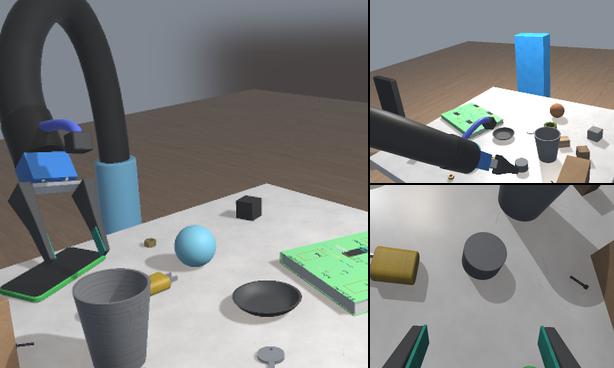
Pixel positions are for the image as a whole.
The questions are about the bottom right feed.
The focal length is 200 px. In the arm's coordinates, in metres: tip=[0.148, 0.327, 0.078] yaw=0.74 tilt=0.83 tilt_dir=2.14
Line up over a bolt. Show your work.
Bolt: pixel (579, 283)
Where the gripper would land if lowered straight down: (473, 338)
Offset right in the image ≈ 0.111 m
Offset up in the image ≈ 0.059 m
Image right, in the arm's axes = (cos(yaw), sin(yaw)) = (cos(0.74), sin(0.74)) = (0.738, 0.674)
Image up, in the arm's axes = (-sin(yaw), cos(yaw)) = (-0.674, 0.738)
Move = offset right × image right + offset up × image up = 0.111 × (0.738, 0.674) + 0.059 × (-0.674, 0.738) = (0.042, 0.118) m
Target = tip + move = (0.148, 0.327) + (0.042, 0.118) = (0.190, 0.445) m
Distance to move = √(0.042² + 0.118²) = 0.125 m
Lined up before moving (within 0.02 m)? 0.125 ≥ 0.02, so no
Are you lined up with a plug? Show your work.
Plug: pixel (394, 265)
Where the gripper would land if lowered straight down: (473, 338)
Offset right in the image ≈ -0.068 m
Offset up in the image ≈ 0.054 m
Image right, in the arm's axes = (cos(yaw), sin(yaw)) = (cos(0.74), sin(0.74)) = (0.738, 0.674)
Image up, in the arm's axes = (-sin(yaw), cos(yaw)) = (-0.674, 0.738)
Move = offset right × image right + offset up × image up = -0.068 × (0.738, 0.674) + 0.054 × (-0.674, 0.738) = (-0.087, -0.006) m
Target = tip + move = (0.148, 0.327) + (-0.087, -0.006) = (0.061, 0.321) m
Distance to move = √((-0.087)² + (-0.006)²) = 0.087 m
Lined up (within 0.02 m)? 0.087 ≥ 0.02, so no
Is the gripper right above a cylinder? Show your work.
Cylinder: pixel (483, 255)
Where the gripper would land if lowered straight down: (473, 338)
Offset right in the image ≈ 0.003 m
Offset up in the image ≈ 0.069 m
Image right, in the arm's axes = (cos(yaw), sin(yaw)) = (cos(0.74), sin(0.74)) = (0.738, 0.674)
Image up, in the arm's axes = (-sin(yaw), cos(yaw)) = (-0.674, 0.738)
Move = offset right × image right + offset up × image up = 0.003 × (0.738, 0.674) + 0.069 × (-0.674, 0.738) = (-0.044, 0.053) m
Target = tip + move = (0.148, 0.327) + (-0.044, 0.053) = (0.104, 0.380) m
Distance to move = √((-0.044)² + 0.053²) = 0.069 m
Lined up (within 0.02 m)? 0.069 ≥ 0.02, so no
